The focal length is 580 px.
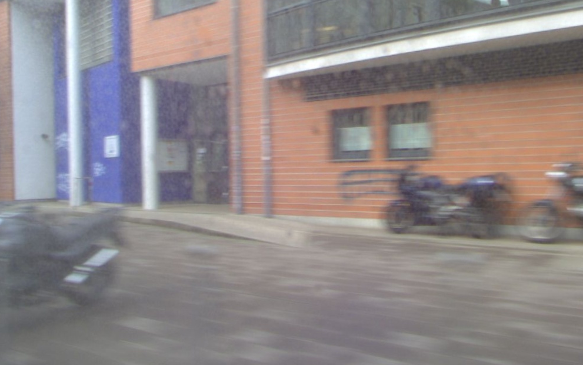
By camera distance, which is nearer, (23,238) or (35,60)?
(23,238)

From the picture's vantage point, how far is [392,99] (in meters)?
11.1

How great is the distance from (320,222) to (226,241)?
103 inches

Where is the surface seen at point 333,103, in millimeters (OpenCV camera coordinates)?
(869, -1568, 11935)

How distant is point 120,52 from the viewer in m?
16.8

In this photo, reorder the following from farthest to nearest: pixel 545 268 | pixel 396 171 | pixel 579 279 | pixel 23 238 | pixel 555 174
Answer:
pixel 396 171
pixel 555 174
pixel 545 268
pixel 579 279
pixel 23 238

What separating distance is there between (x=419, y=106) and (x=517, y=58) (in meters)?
1.93

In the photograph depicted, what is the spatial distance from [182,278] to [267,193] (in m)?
5.92

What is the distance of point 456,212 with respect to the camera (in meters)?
9.57

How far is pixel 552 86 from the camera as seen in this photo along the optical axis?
9474 mm

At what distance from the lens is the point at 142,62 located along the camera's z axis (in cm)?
1558

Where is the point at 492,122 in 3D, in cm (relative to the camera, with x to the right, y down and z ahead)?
(345, -99, 1005)

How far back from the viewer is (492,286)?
642 centimetres

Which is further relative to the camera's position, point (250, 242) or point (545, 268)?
point (250, 242)

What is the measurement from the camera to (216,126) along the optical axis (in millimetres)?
18249

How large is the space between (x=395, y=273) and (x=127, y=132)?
11.7 m

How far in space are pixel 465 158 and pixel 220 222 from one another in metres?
5.01

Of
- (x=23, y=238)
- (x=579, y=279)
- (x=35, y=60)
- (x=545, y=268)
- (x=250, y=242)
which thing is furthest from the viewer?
(x=35, y=60)

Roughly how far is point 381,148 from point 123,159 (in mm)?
8680

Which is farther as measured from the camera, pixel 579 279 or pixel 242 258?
pixel 242 258

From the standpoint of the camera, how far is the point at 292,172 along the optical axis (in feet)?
41.4

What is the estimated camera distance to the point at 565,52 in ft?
30.8

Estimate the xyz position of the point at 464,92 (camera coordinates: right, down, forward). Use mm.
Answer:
(3050, -1538, 10318)
